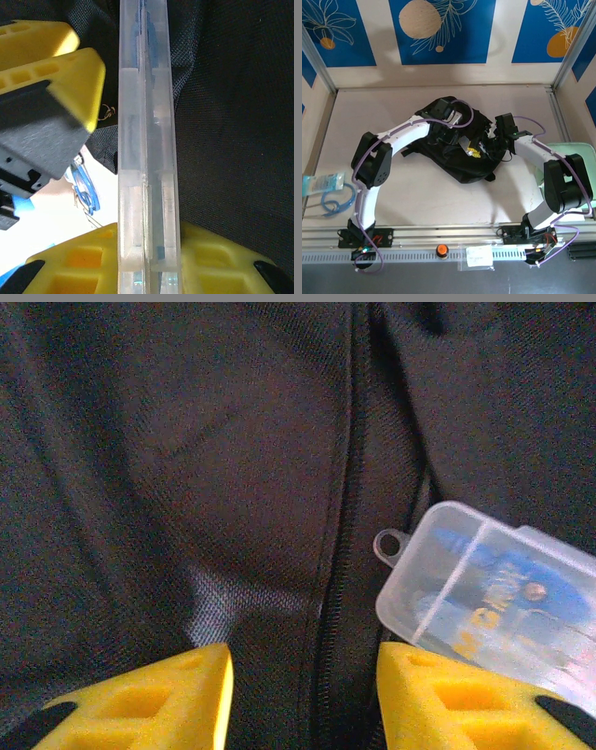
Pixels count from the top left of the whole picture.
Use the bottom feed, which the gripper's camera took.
Prompt: If I wanted my jaws lined up with the zipper at column 340, row 554, how far would I slide sideways (centimeters)? Use a full sentence.
Response: With respect to the gripper tips, the lateral displacement of the zipper at column 340, row 554 is 1.1cm right.

Prompt: Advance the TCP 1cm along its approach direction: would it remain short of the zipper at column 340, row 554?
Response: yes

Prompt: In the wrist cam view, is the zipper at column 340, row 554 up or down from where the gripper points, and by how much (centimeters)? Use a full sentence.
Response: The gripper-frame vertical offset from the gripper line to the zipper at column 340, row 554 comes out to 1.6cm up.

